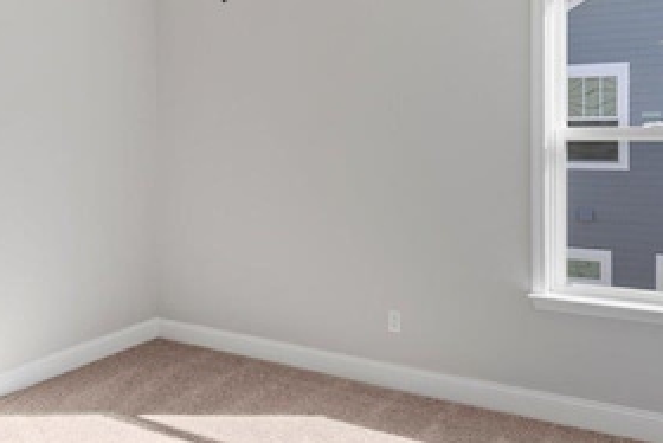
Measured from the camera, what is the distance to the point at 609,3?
3345 mm

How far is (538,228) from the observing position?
346cm

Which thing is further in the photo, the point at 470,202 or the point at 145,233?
the point at 145,233

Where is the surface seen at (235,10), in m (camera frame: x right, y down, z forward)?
(-0.61, -1.32, 4.13)

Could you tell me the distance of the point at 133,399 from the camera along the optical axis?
3.59 m

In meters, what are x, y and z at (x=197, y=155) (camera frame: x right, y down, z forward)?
(-0.89, -0.44, 4.39)

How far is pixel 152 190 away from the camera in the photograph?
14.9ft

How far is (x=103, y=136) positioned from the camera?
4.07 meters

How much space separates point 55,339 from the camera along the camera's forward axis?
386 cm

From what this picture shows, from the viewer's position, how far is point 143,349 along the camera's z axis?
14.4 feet

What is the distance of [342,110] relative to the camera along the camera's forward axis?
388 centimetres

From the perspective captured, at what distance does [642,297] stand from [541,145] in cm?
83

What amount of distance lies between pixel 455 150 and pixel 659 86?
3.11 feet

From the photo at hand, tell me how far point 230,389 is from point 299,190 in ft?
3.90

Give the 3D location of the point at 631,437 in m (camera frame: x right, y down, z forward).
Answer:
(1.31, 0.95, 3.36)

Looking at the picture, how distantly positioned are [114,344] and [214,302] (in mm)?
677

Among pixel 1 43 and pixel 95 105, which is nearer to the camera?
pixel 1 43

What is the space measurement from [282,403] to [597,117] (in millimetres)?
2109

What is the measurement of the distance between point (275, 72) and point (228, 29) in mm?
452

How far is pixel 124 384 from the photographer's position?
377 cm

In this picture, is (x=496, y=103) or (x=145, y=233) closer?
(x=496, y=103)
